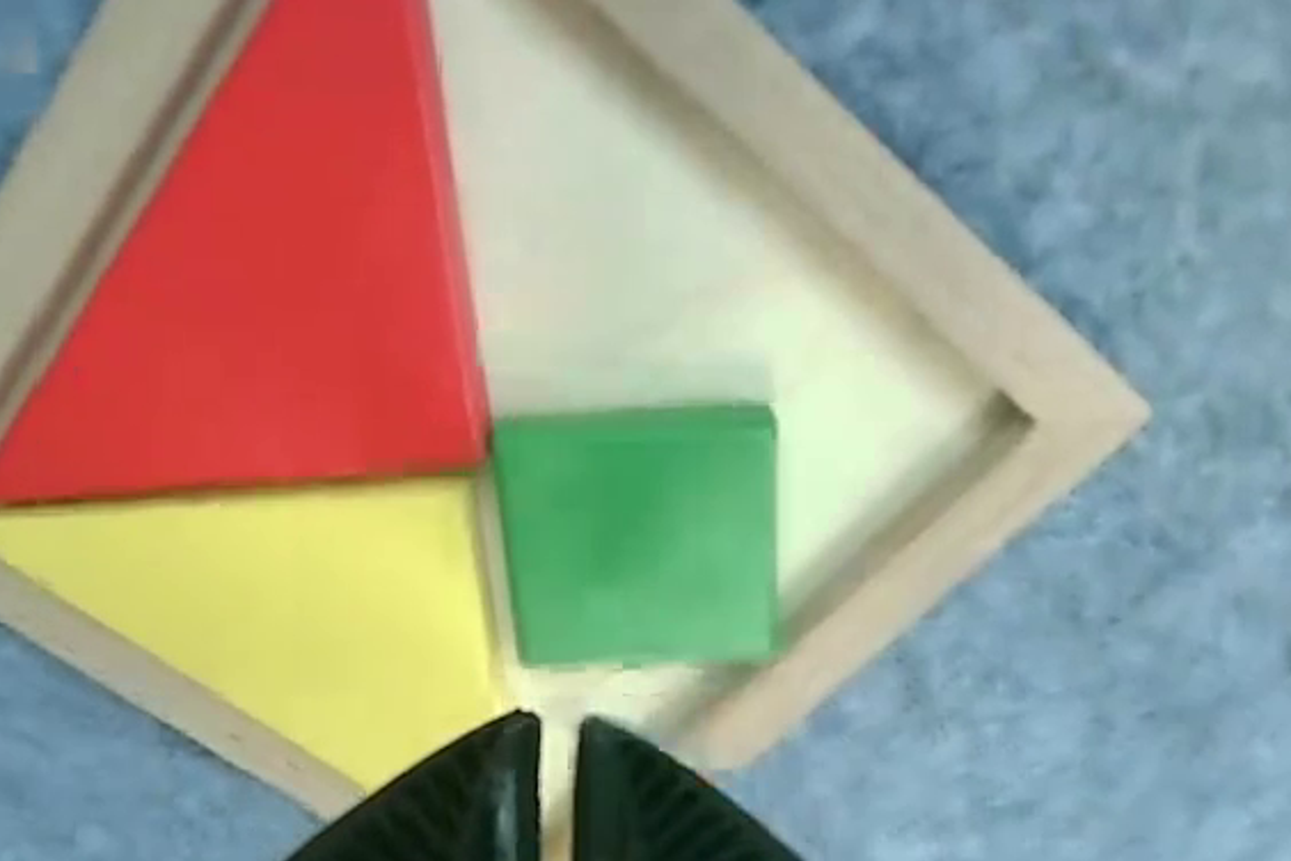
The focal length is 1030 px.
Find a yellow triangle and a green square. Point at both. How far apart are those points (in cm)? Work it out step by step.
Yellow triangle: at (268, 621), depth ≈ 14.1 cm
Green square: at (637, 534), depth ≈ 13.2 cm
Offset in the image plane ≈ 5.1 cm
Depth offset = 14.1 - 13.2 = 0.9 cm
Distance = √(offset in the image plane² + depth offset²) = √(5.1² + 0.9²) = 5.2 cm
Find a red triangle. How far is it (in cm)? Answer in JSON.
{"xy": [268, 321], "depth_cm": 12.2}
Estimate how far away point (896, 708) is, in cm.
15.4
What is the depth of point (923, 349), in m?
0.123
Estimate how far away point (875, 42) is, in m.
0.116
